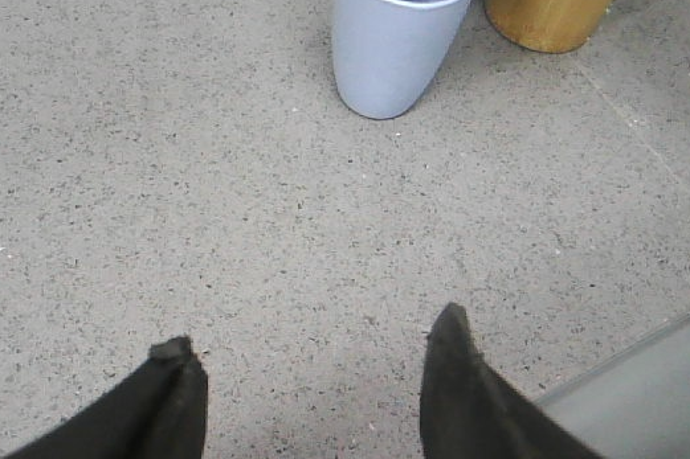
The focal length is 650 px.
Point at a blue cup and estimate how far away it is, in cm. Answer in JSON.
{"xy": [390, 40], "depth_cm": 34.7}
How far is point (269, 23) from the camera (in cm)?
45.7
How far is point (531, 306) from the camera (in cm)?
37.0
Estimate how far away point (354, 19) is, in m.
0.35
